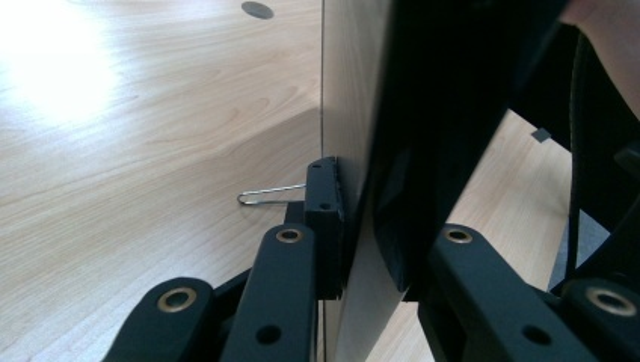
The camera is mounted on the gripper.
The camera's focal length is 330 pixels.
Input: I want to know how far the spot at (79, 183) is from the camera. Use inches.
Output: 9.6
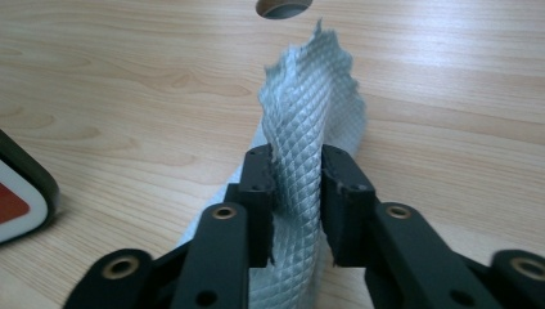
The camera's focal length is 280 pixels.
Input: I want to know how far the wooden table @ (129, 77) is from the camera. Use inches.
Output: 8.8
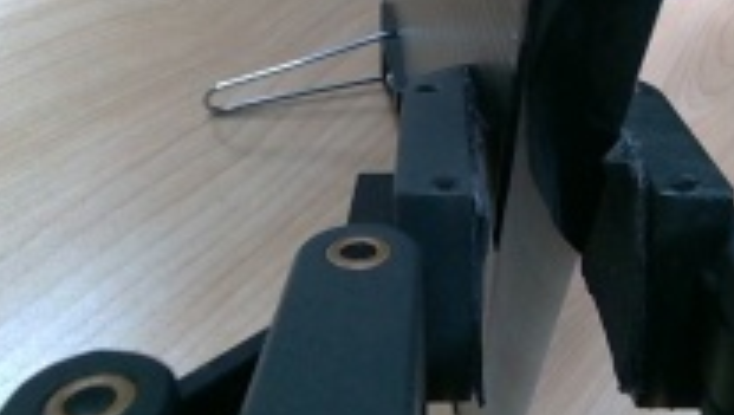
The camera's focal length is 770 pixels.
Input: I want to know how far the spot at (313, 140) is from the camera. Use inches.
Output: 11.3
